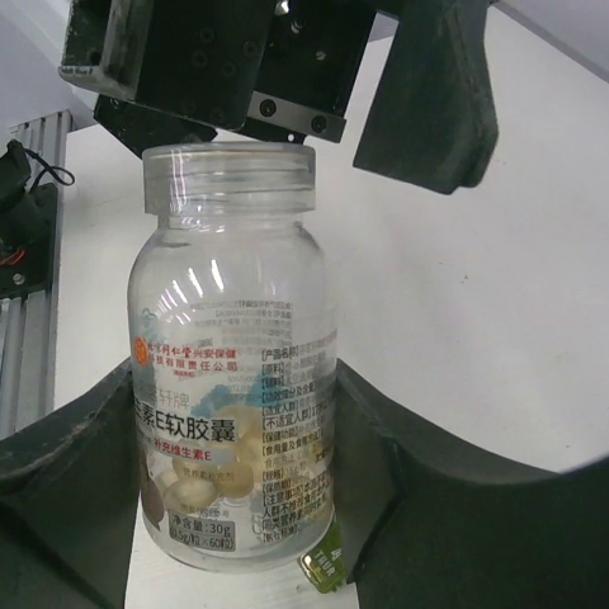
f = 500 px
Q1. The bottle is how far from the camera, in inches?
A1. 3.9

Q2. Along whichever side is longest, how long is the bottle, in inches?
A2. 3.5

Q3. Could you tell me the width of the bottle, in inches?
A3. 1.8

